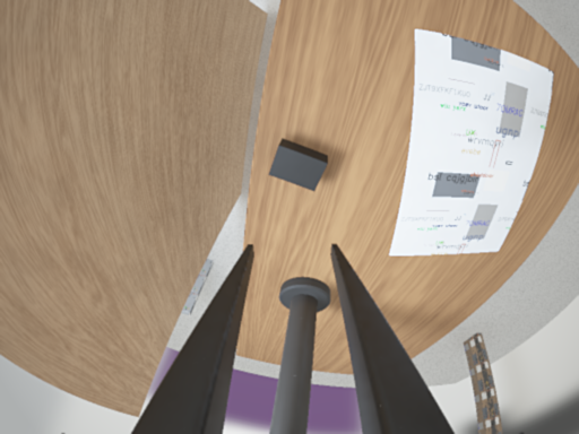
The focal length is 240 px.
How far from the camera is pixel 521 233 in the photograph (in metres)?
0.274

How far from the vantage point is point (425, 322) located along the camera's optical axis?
0.446 meters

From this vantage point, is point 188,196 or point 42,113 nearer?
point 42,113

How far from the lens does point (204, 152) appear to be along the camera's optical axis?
69.1 cm

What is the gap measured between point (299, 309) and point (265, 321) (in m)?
0.180

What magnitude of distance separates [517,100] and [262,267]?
1.436 ft

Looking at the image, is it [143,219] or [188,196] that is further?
[188,196]

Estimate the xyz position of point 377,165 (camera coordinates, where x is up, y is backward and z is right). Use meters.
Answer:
(0.058, -0.258, 0.099)

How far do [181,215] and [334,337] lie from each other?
0.517m

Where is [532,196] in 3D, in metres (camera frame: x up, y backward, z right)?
(0.032, -0.234, 0.365)

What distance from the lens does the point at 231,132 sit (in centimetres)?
90.5

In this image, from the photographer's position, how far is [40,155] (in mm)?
164

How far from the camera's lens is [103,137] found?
0.270 m

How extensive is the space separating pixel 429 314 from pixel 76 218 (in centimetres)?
65.5

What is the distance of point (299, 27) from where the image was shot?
18.1cm

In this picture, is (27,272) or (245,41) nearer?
(27,272)

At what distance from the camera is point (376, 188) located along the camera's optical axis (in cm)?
27.5

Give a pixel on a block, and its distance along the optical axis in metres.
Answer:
[299, 164], 0.246 metres
